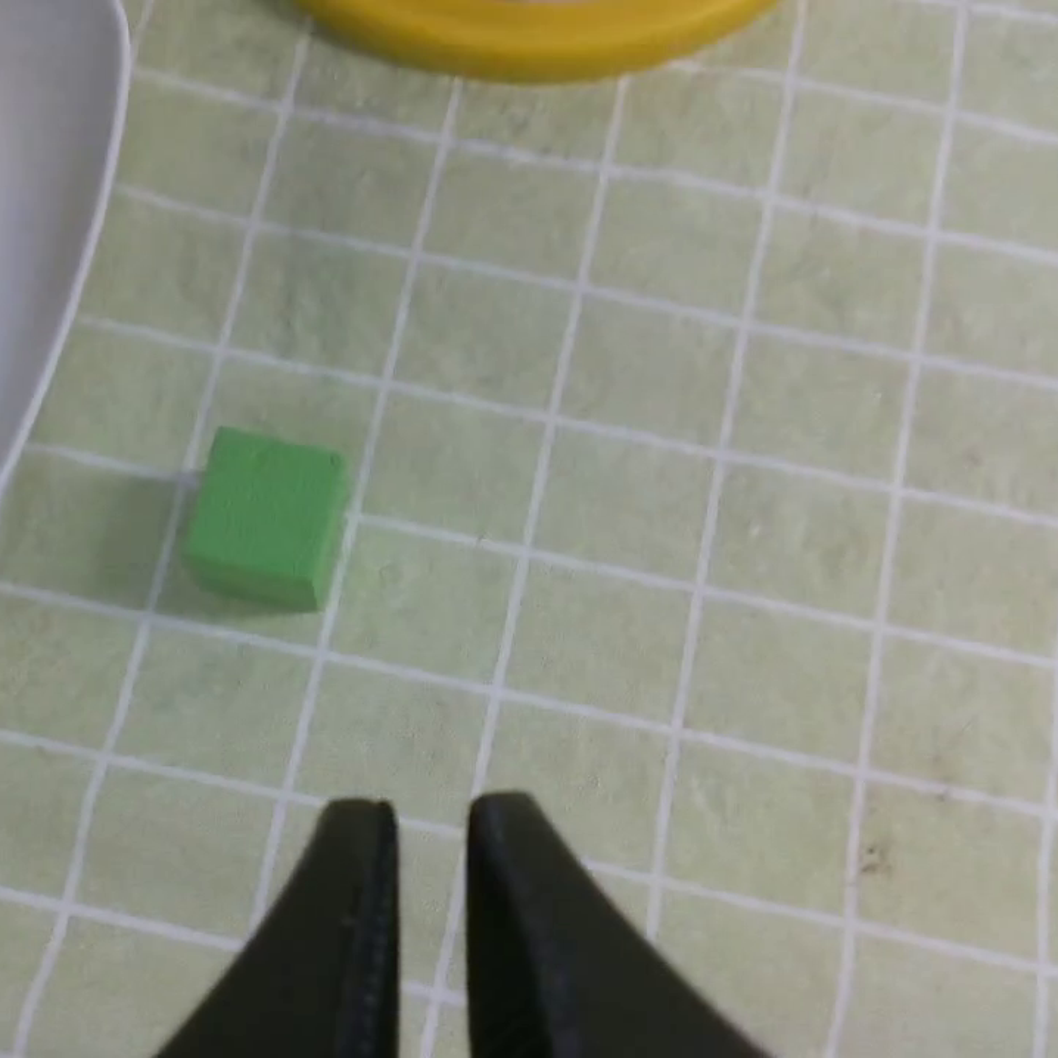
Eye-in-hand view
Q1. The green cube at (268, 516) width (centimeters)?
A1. Approximately 3.9 cm.

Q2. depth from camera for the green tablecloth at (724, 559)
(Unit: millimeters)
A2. Roughly 362 mm from the viewpoint.

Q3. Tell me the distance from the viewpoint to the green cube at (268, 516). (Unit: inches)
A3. 13.0 in, roughly.

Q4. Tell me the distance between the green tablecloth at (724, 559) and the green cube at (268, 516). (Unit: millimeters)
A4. roughly 126 mm

